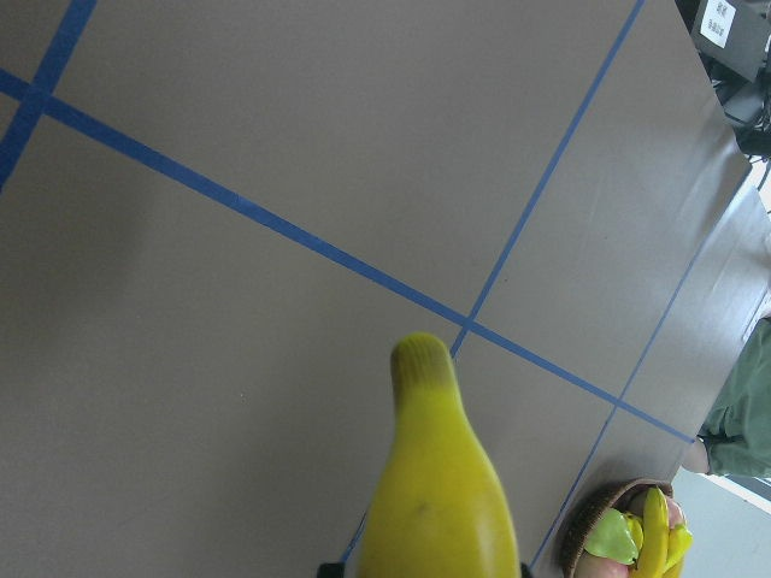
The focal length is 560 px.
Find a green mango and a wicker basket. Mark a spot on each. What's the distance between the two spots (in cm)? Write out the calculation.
Green mango: pixel (611, 541), depth ~ 81.8 cm
Wicker basket: pixel (617, 494), depth ~ 83.5 cm
Gap across the image ~ 6.5 cm
Depth gap = 83.5 - 81.8 = 1.7 cm
Distance = sqrt(gap across the image**2 + depth gap**2) = sqrt(6.5**2 + 1.7**2) = 6.7 cm
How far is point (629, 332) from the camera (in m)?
0.765
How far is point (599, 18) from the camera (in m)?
0.517
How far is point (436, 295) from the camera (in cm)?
50.8
